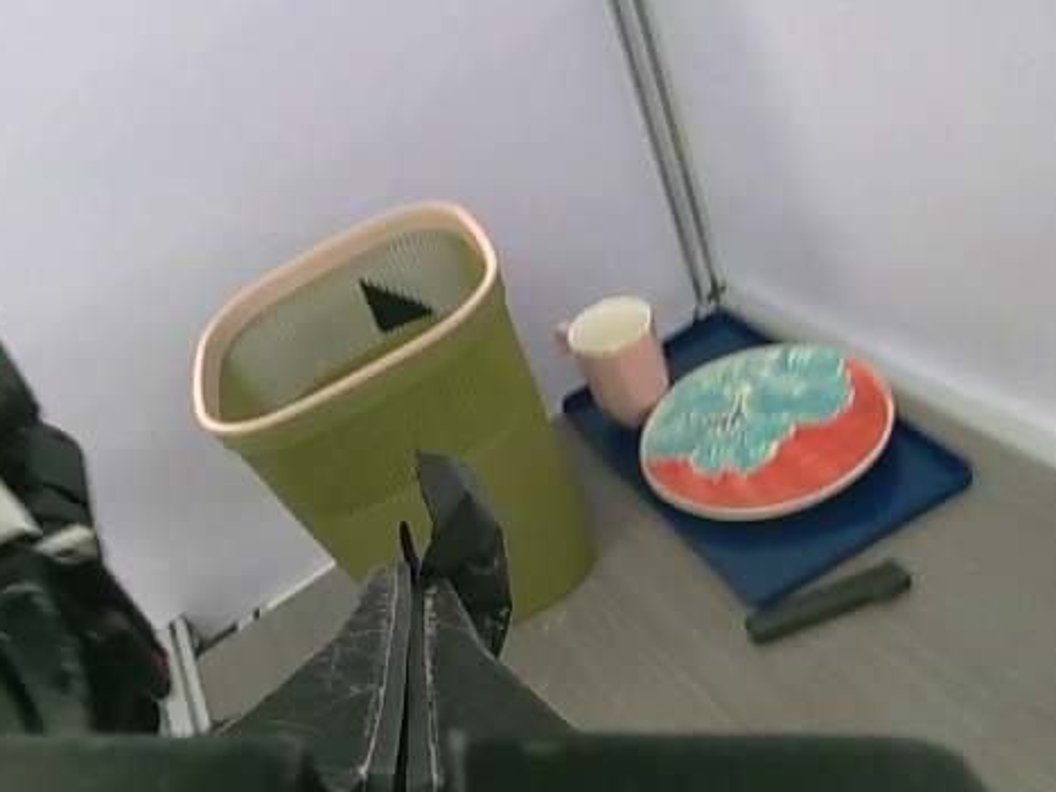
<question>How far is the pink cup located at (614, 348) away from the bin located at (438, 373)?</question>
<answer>Around 0.282 m.</answer>
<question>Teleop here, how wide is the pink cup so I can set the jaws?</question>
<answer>I'd estimate 0.079 m.</answer>
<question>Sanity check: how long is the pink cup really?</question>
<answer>close to 0.116 m</answer>
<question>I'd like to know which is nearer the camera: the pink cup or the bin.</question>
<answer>The bin is nearer the lens.</answer>
